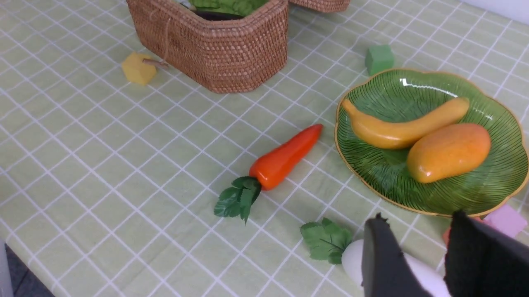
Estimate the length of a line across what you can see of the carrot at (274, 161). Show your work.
Physical span ≈ 16.3 cm
Edge pixels: (225, 216), (302, 130)
Span in the image = sqrt((302 - 225)^2 + (216 - 130)^2) = 115 px
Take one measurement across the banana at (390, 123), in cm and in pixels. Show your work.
Physical span ≈ 13.4 cm
Edge pixels: (351, 124), (455, 123)
Span in the image = sqrt((455 - 351)^2 + (124 - 123)^2) = 104 px
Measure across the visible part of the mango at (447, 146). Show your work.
Physical span ≈ 6.3 cm
Edge pixels: (442, 128), (455, 175)
Span in the image = sqrt((455 - 442)^2 + (175 - 128)^2) = 49 px
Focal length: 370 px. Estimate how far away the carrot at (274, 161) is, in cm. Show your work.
Distance = focal length * physical span / span in the image = 370 * 16.3 / 115 = 52.4 cm
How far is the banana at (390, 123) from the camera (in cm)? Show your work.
Distance = focal length * physical span / span in the image = 370 * 13.4 / 104 = 47.7 cm
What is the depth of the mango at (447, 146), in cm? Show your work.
Distance = focal length * physical span / span in the image = 370 * 6.3 / 49 = 47.6 cm
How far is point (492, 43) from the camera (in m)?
0.670
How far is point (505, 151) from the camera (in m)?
0.511
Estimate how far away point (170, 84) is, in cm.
62.8
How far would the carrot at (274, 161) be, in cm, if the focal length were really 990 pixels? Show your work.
Distance = focal length * physical span / span in the image = 990 * 16.3 / 115 = 140.3 cm
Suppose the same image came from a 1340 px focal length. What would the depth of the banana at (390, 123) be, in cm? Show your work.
Distance = focal length * physical span / span in the image = 1340 * 13.4 / 104 = 172.7 cm
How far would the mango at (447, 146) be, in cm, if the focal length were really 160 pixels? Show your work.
Distance = focal length * physical span / span in the image = 160 * 6.3 / 49 = 20.6 cm
